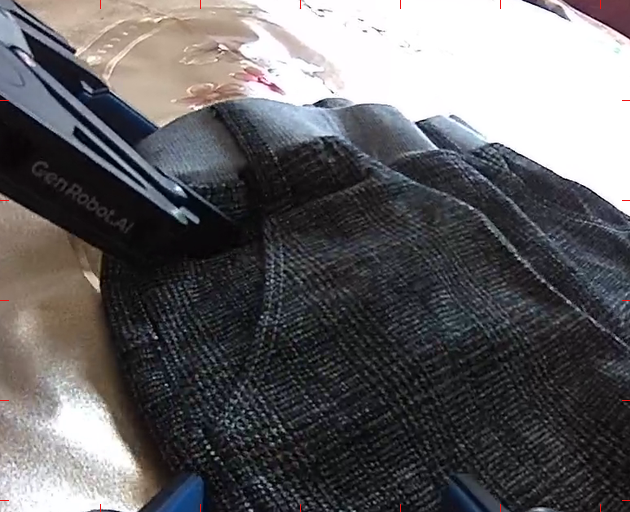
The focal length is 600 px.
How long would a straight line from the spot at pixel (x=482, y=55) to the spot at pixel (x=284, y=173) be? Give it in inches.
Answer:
18.5 in.
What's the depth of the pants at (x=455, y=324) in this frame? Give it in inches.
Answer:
7.5 in.
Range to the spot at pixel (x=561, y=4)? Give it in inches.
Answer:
70.1 in.
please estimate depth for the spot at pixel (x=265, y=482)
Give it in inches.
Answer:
5.7 in.
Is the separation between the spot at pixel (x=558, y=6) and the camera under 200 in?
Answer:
Yes.
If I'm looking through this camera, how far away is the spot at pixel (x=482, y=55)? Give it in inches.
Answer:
24.3 in.
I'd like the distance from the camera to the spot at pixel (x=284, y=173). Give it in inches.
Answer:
9.0 in.
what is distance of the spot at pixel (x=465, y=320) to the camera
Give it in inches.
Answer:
7.5 in.
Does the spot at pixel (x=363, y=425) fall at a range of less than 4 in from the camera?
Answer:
No.
